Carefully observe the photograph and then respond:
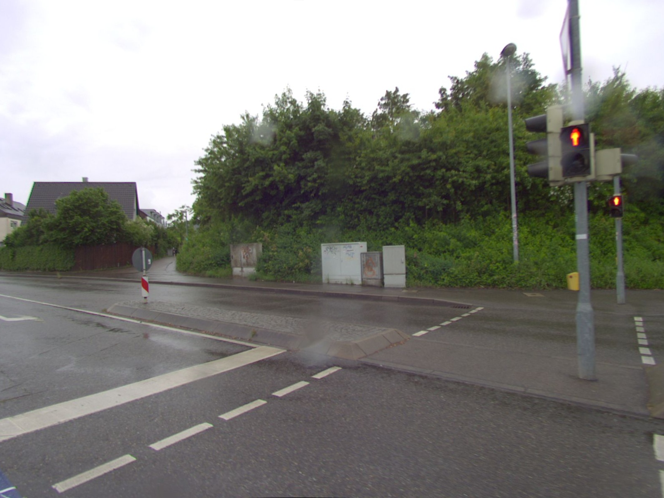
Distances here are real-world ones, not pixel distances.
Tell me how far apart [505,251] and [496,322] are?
7.93 ft

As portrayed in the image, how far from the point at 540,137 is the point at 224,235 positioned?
62.5ft

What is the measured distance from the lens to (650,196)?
58.5 ft

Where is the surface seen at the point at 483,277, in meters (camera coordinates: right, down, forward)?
(5.21, 0.96, 14.72)

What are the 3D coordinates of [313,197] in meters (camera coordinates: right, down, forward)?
(-0.98, -2.62, 21.77)

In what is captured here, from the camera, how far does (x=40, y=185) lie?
42393 mm

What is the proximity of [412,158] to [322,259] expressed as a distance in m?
5.53

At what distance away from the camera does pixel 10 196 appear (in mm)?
66962

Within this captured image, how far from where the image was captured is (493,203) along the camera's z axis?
1845 cm

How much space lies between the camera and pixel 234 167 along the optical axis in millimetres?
21585

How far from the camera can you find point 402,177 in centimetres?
1749

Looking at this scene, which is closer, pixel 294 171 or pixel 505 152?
pixel 505 152

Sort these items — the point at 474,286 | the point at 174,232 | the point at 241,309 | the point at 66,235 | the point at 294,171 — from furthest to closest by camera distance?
the point at 174,232 → the point at 66,235 → the point at 294,171 → the point at 474,286 → the point at 241,309

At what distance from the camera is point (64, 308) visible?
10.4 m

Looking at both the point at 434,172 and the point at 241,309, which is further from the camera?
the point at 434,172

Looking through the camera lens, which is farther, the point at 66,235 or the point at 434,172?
the point at 66,235

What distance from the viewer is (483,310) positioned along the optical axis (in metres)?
10.5

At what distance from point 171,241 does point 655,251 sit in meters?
43.6

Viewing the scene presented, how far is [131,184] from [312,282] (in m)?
37.2

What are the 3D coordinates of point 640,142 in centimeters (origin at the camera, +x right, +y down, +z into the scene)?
(1219, -411, 1736)

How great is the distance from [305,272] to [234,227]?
6.54 m

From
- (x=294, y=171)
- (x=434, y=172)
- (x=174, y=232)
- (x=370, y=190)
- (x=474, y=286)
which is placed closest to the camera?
(x=474, y=286)

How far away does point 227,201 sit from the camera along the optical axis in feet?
74.2
